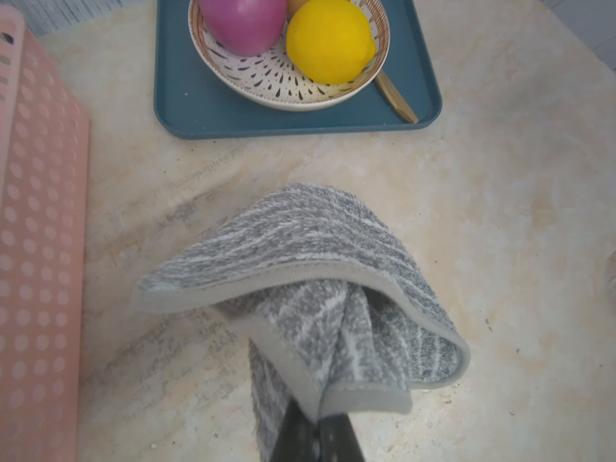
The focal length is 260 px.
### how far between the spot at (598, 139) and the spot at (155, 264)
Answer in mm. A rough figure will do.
The spot at (598, 139) and the spot at (155, 264) are 513 mm apart.

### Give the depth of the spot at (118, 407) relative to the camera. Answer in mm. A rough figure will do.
The range from the camera to the spot at (118, 407) is 186 mm.

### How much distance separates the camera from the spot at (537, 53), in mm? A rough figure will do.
The spot at (537, 53) lies at roughly 355 mm from the camera.

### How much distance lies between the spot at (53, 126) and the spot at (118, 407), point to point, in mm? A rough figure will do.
Measured in 3D, the distance from the spot at (53, 126) to the spot at (118, 407) is 204 mm.

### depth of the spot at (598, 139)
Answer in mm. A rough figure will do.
Measured from the camera, the spot at (598, 139) is 324 mm away.

